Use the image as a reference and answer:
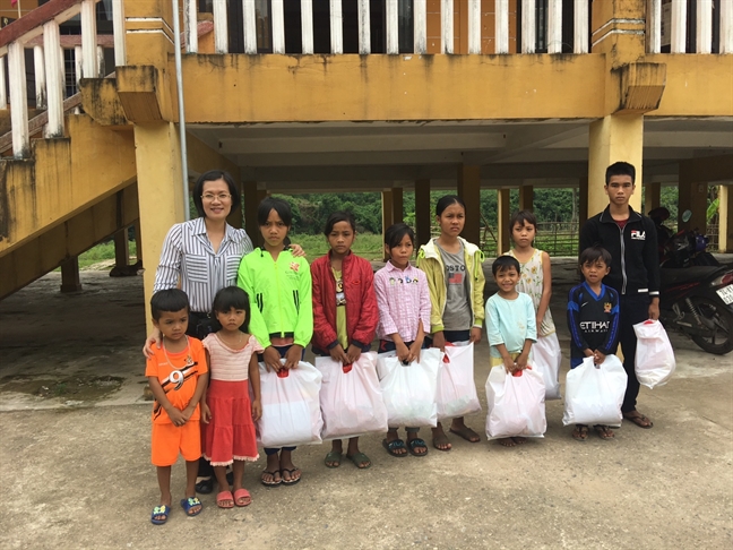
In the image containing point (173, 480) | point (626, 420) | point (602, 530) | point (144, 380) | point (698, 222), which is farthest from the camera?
point (698, 222)

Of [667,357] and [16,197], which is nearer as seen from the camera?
[667,357]

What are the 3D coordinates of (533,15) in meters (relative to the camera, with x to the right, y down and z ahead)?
(1.24, -1.93, 4.22)

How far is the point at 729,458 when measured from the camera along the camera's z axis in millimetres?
2971

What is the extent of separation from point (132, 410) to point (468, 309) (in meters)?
2.42

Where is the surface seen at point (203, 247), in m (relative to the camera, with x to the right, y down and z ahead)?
(-0.77, -0.13, 2.66)

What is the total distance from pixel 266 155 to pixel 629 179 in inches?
197

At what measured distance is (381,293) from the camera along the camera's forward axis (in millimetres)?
2953

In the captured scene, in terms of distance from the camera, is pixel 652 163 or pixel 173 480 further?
pixel 652 163

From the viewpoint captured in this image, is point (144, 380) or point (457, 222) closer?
point (457, 222)

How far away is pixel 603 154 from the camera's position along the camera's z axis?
4.28 meters

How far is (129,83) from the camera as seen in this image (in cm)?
362

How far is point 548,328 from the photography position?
333 centimetres

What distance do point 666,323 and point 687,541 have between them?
384 cm

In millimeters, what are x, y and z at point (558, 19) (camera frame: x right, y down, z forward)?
(1424, -1894, 4219)

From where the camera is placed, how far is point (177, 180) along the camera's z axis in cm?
398

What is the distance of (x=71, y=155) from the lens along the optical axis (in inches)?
157

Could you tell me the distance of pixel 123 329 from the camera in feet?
22.9

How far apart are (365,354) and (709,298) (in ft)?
12.7

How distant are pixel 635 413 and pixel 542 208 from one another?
3339 centimetres

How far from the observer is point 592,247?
11.0ft

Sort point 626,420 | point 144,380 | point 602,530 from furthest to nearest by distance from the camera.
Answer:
point 144,380 > point 626,420 > point 602,530

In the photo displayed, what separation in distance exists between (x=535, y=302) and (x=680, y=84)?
2.31 m
